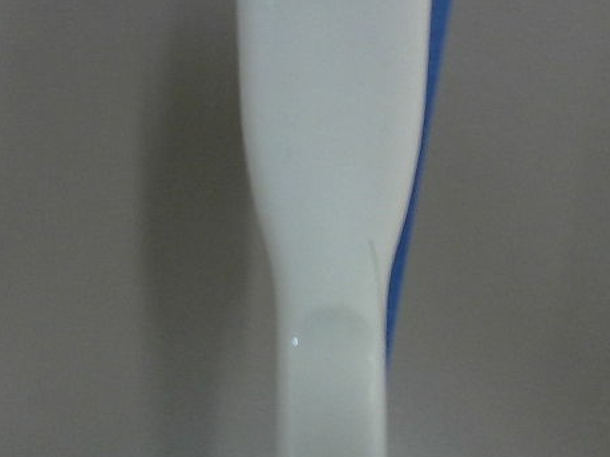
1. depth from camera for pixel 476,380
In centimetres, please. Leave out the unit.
33.5
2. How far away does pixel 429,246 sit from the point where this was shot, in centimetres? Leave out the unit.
31.8
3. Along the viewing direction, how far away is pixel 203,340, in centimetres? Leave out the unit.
31.8
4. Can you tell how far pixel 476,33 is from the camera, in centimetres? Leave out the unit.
29.8
